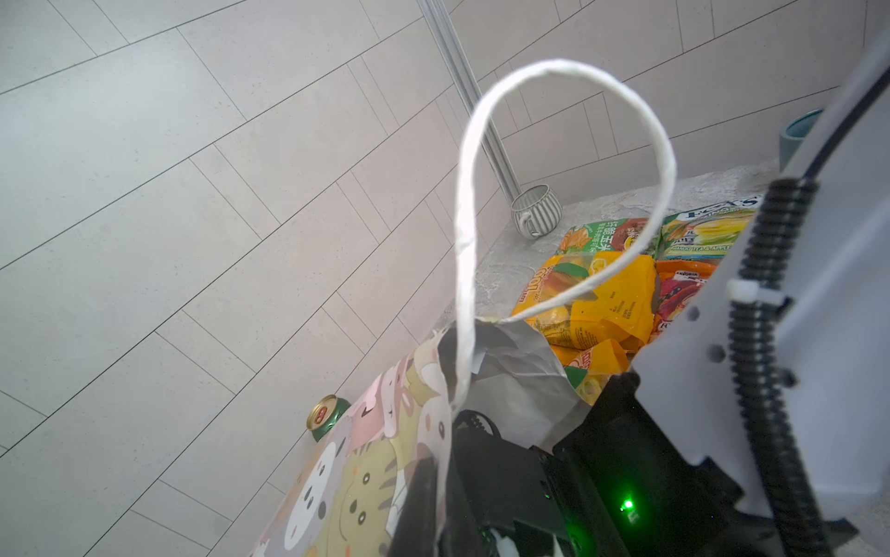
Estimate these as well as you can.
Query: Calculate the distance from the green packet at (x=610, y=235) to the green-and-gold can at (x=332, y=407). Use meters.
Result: 0.499 m
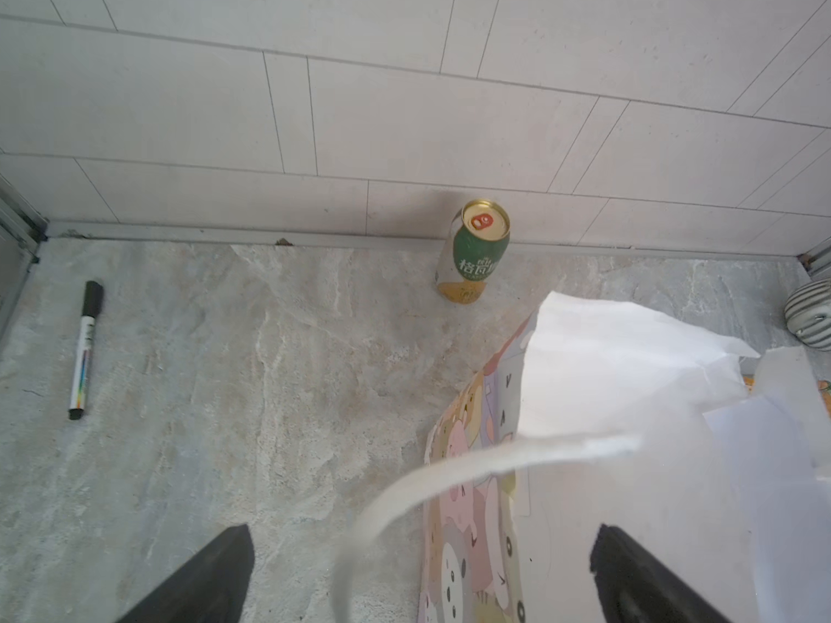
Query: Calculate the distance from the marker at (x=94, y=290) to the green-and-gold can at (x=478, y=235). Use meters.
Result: 0.411 m
